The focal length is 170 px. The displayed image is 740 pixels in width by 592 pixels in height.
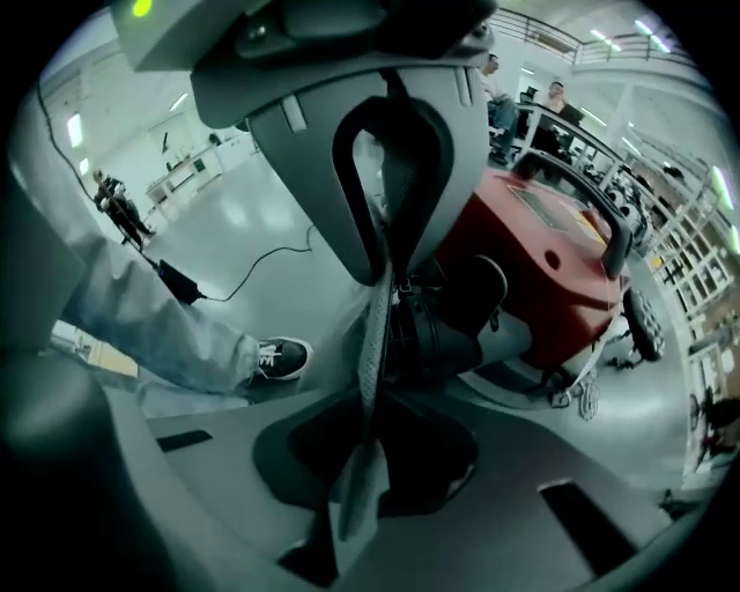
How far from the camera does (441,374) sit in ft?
0.392

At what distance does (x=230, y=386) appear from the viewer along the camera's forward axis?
1.097ft

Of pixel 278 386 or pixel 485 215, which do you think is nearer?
pixel 485 215

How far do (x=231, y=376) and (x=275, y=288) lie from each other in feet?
1.073

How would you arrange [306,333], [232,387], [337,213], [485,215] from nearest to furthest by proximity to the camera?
[337,213] → [485,215] → [232,387] → [306,333]

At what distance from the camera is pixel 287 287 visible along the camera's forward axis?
1.894 feet

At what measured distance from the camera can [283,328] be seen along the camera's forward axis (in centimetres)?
50.1

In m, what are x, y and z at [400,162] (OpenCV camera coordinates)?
(0.015, -0.068, 0.077)

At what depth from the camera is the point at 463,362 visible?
4.02 inches

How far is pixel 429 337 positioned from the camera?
10.1 centimetres

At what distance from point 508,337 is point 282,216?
3.196 ft

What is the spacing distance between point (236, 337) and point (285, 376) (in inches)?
6.35

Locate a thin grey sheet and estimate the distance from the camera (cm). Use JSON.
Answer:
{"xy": [375, 337], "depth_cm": 10.4}

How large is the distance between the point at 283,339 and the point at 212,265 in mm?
611

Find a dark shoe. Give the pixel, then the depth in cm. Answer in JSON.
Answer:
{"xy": [278, 357], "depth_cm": 40.8}

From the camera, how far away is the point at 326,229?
73mm

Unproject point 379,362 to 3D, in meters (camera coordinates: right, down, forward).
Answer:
(0.005, 0.041, 0.102)

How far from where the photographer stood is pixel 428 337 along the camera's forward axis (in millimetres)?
100

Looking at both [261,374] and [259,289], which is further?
[259,289]
